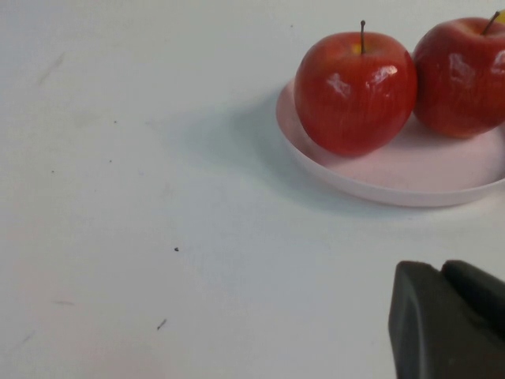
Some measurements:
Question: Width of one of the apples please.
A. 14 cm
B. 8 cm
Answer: B

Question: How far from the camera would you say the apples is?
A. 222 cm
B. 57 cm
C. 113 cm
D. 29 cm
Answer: D

